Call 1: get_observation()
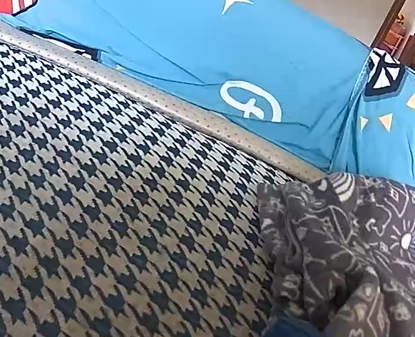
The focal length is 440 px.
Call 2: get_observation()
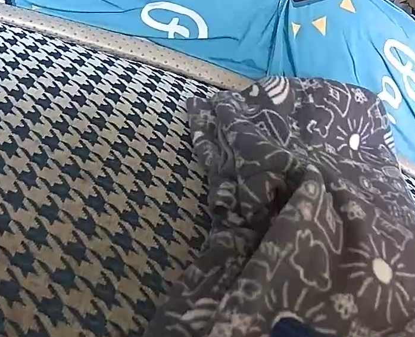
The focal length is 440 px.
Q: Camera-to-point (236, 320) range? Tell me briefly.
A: Somewhere near 8.0 inches.
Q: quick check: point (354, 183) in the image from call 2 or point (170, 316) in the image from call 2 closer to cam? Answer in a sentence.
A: Pretty sure it's point (170, 316) in the image from call 2.
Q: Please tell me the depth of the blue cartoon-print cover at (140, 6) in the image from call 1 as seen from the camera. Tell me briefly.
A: 20.5 inches.
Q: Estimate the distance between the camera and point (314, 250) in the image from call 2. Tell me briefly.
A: 10.0 inches from the camera.
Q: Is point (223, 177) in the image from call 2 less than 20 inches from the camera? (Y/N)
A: Y
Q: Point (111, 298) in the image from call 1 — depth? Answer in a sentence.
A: It's roughly 10.6 inches from the lens.
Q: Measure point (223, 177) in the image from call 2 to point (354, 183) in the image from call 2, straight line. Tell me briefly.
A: Around 4.6 inches.
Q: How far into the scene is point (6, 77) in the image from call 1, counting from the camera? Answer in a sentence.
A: It's 16.7 inches away.
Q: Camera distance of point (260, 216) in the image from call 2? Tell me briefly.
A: Around 10.8 inches.
